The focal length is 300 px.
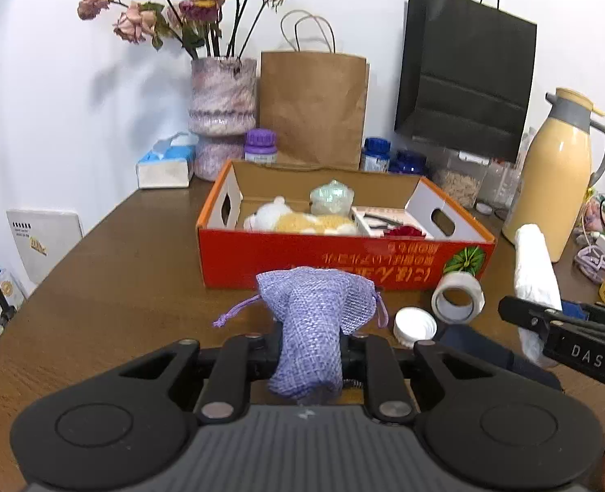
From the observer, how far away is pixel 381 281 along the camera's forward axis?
31.2cm

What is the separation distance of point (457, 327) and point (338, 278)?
0.560ft

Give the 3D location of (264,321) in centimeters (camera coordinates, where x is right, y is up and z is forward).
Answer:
(-3.5, -6.9, 27.1)

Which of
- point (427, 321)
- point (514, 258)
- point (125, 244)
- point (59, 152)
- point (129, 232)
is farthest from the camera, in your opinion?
point (59, 152)

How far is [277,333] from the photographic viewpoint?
0.112 m

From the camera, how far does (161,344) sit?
231mm

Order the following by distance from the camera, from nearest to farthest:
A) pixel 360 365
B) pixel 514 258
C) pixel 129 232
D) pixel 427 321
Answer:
1. pixel 360 365
2. pixel 427 321
3. pixel 129 232
4. pixel 514 258

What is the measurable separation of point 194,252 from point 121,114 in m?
0.508

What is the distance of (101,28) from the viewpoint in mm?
466

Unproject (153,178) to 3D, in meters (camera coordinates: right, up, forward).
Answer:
(-0.277, 0.126, 0.507)

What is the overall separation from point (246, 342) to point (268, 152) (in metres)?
0.478

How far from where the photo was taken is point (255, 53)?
0.533 meters

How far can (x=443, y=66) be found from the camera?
0.442m

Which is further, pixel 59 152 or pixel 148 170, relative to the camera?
pixel 59 152

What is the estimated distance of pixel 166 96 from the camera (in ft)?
1.894

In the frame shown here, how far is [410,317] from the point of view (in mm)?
266

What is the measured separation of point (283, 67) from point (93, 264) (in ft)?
1.522

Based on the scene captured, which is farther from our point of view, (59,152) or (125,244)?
(59,152)

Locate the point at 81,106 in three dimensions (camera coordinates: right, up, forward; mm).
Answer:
(-573, 359, 566)

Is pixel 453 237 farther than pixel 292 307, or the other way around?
pixel 453 237

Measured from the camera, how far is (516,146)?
19.35 inches

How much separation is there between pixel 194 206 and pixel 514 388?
47.8 cm

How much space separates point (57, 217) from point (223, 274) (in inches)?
32.37
